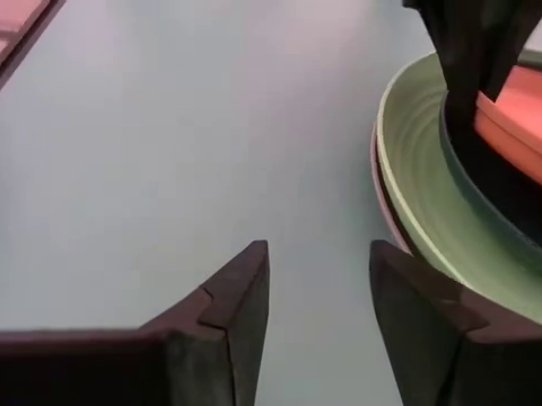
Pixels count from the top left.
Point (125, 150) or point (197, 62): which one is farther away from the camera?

Point (197, 62).

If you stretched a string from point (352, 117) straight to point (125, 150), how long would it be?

15.5 cm.

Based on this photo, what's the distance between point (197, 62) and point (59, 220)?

15.3 cm.

